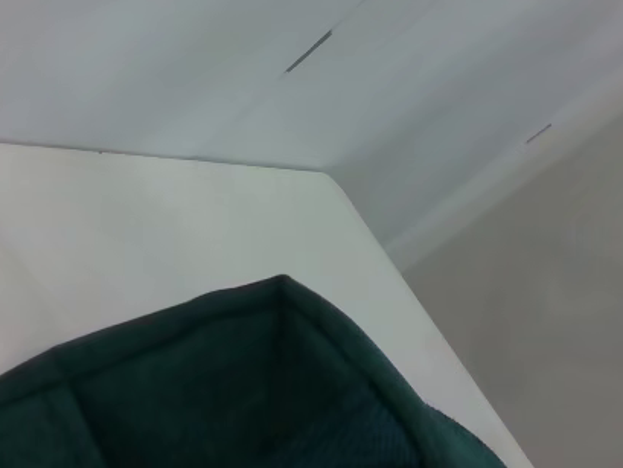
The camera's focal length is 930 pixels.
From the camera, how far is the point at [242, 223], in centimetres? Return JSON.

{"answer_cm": 69.7}

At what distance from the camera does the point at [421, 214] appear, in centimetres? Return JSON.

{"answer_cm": 131.4}

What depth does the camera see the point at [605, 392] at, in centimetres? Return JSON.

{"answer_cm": 155.4}

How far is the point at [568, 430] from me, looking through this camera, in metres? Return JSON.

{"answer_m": 1.579}

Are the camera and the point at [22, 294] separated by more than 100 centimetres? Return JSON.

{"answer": false}

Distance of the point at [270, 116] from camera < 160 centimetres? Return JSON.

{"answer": true}

